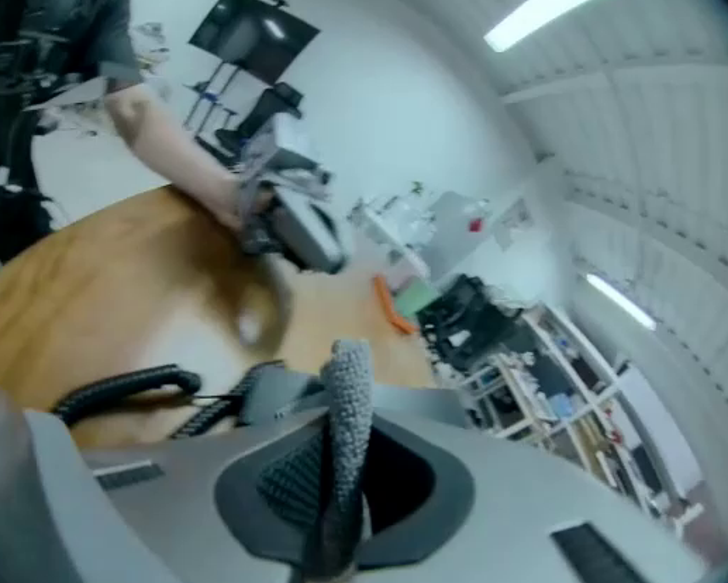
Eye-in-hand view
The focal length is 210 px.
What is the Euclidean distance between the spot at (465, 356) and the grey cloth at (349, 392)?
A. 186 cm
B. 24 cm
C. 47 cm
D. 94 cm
A. 186 cm
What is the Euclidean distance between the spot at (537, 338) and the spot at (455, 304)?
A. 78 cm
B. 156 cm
B. 156 cm
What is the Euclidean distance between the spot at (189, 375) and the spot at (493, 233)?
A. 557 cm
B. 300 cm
B. 300 cm
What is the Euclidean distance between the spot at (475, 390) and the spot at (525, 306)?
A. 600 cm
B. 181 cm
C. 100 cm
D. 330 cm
B. 181 cm
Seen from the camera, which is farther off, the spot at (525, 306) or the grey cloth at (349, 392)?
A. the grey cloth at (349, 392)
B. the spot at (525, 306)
B. the spot at (525, 306)
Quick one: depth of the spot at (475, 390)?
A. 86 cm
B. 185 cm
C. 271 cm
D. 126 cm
C. 271 cm
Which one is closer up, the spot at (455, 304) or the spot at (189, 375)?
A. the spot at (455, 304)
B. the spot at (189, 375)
B. the spot at (189, 375)
